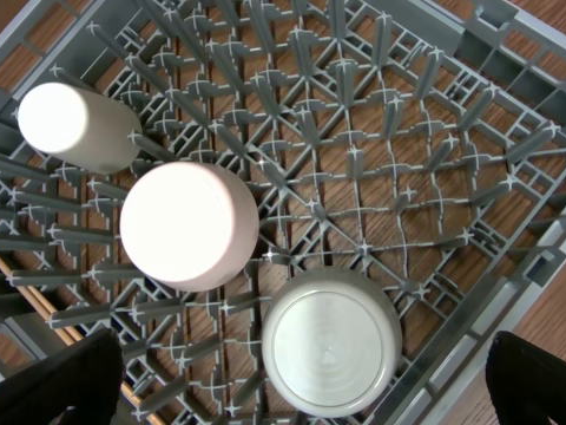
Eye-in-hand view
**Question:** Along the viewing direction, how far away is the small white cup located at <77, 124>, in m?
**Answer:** 0.303 metres

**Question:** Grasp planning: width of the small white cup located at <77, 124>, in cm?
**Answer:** 6.2 centimetres

